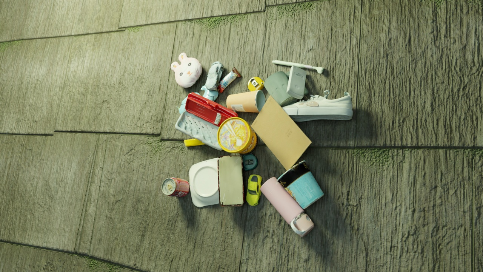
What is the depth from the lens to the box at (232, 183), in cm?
116.1
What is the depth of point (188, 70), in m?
1.34
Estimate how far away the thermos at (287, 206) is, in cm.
108.2
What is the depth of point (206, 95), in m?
1.29
